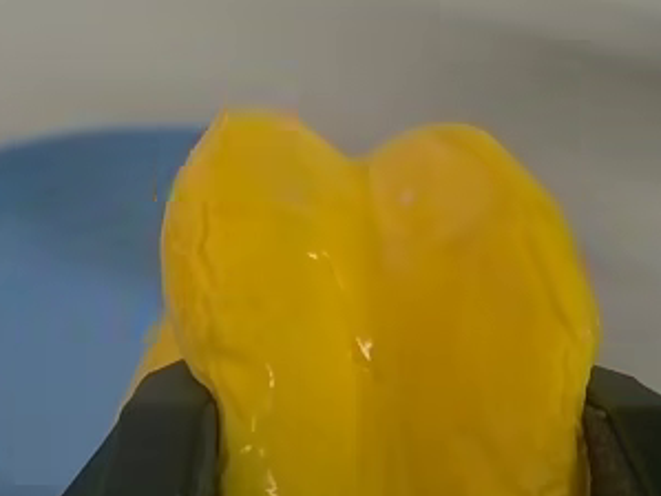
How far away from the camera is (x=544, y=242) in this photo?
0.09m

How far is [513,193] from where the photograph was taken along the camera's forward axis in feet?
0.31

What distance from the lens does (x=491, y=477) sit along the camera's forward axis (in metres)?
0.07

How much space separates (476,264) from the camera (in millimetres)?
87

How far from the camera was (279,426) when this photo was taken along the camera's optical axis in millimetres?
75

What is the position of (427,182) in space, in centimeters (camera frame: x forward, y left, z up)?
(9.9, -1.1, 0.7)

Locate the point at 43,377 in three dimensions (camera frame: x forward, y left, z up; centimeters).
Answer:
(19.5, 6.5, -2.9)

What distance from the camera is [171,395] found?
0.251ft

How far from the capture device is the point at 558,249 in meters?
0.09

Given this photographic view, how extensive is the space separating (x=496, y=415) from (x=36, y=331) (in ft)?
0.50

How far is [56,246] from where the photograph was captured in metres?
0.22

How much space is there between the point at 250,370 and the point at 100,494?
18 mm

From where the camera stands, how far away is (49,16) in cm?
30.1

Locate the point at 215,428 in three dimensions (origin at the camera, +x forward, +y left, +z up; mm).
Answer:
(76, 10, -16)
